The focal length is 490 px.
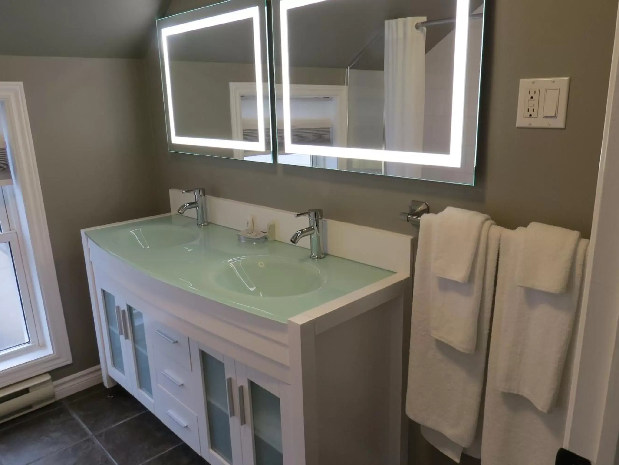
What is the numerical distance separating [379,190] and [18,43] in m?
1.57

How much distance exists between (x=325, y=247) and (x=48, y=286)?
139 cm

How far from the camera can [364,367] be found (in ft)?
4.72

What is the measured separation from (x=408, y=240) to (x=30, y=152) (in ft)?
5.48

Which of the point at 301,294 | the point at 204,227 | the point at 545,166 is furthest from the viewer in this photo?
the point at 204,227

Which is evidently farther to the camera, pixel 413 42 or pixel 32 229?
pixel 32 229

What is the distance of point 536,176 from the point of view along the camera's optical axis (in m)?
1.16

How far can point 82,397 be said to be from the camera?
2381mm

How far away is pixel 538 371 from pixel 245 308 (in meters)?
0.72

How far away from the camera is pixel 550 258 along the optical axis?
3.42 feet

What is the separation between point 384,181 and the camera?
4.85ft

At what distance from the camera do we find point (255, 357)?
1.34 m

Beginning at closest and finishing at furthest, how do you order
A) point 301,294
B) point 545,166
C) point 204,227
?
point 545,166, point 301,294, point 204,227

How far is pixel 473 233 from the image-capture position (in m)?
1.17

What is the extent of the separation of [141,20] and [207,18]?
1.26 feet

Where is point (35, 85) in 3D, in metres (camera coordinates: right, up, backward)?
(-1.16, 0.62, -2.09)

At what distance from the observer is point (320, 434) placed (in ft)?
4.34

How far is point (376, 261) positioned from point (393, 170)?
295 mm

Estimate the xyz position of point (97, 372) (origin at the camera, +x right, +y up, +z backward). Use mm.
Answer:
(-1073, -708, -2490)

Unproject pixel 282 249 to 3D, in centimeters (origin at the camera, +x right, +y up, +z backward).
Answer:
(-10, -6, -178)

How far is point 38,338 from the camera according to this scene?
2.37m

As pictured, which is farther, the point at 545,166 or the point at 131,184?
the point at 131,184

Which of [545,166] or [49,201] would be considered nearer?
[545,166]
